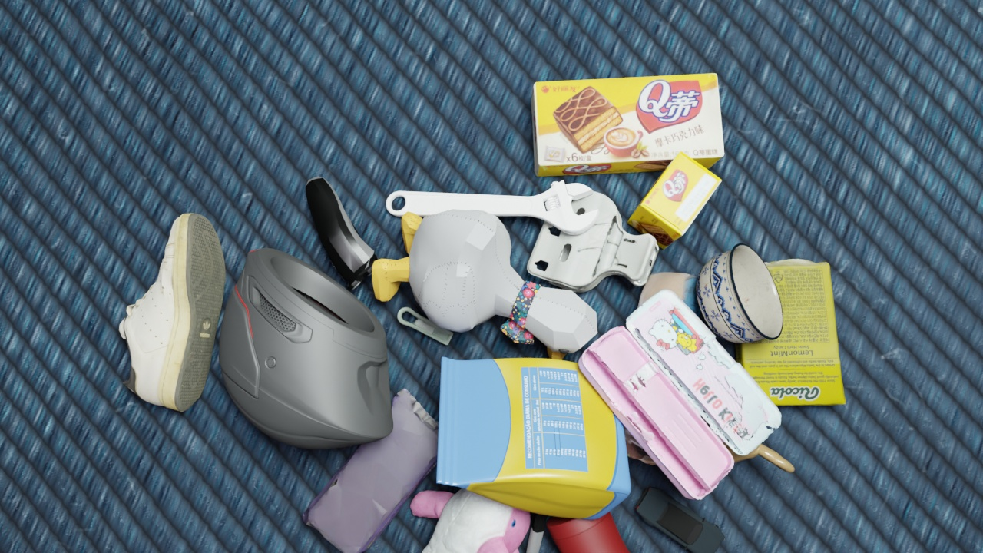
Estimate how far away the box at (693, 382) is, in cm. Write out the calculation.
Edges: (633, 311), (755, 455)
Actual span across the view ~ 21.3 cm
Span in the image = sqrt((755 - 633)**2 + (455 - 311)**2) = 189 px
Focal length ~ 700 px
Distance from the camera = focal length * actual span / span in the image = 700 * 21.3 / 189 = 78.9 cm
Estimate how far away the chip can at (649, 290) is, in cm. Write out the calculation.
Edges: (669, 271), (652, 465)
Actual span across the view ~ 23.8 cm
Span in the image = sqrt((669 - 652)**2 + (465 - 271)**2) = 195 px
Distance from the camera = focal length * actual span / span in the image = 700 * 23.8 / 195 = 85.4 cm
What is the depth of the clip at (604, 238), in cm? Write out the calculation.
Edges: (542, 224), (652, 269)
Actual span across the view ~ 14.9 cm
Span in the image = sqrt((652 - 542)**2 + (269 - 224)**2) = 119 px
Distance from the camera = focal length * actual span / span in the image = 700 * 14.9 / 119 = 87.6 cm
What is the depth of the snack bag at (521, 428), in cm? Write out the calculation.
Edges: (437, 441), (625, 441)
Actual span across the view ~ 21.0 cm
Span in the image = 625 - 437 = 188 px
Distance from the camera = focal length * actual span / span in the image = 700 * 21.0 / 188 = 78.2 cm
